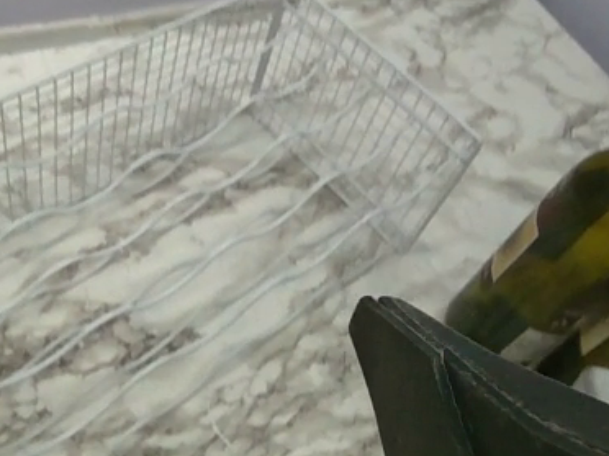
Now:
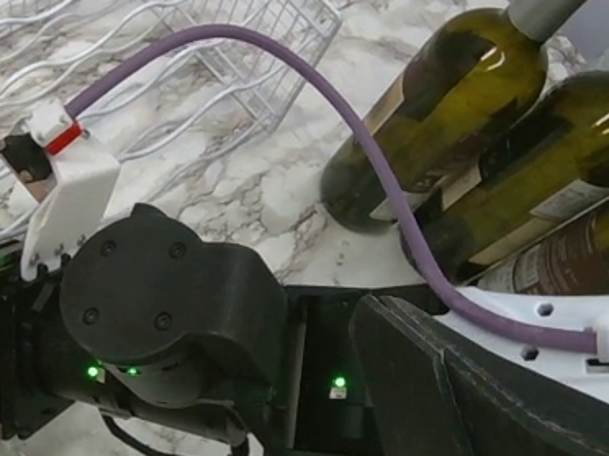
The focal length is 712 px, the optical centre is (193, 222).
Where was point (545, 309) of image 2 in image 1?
moved
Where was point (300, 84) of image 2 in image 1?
[427, 217]
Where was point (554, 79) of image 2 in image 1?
out of view
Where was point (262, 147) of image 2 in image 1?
[384, 279]
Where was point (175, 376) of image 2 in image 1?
moved
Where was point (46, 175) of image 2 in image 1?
moved
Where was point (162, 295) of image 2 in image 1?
moved
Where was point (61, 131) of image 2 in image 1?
moved
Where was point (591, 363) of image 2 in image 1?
out of view
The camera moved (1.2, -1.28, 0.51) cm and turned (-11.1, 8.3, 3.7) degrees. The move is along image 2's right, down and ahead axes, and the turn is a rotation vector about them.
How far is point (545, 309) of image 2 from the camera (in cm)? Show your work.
In image 1: it moved, so can't triangulate
Estimated depth ≈ 25.5 cm
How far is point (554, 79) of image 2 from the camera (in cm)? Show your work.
In image 1: out of view, so can't triangulate
Estimated depth ≈ 70.5 cm
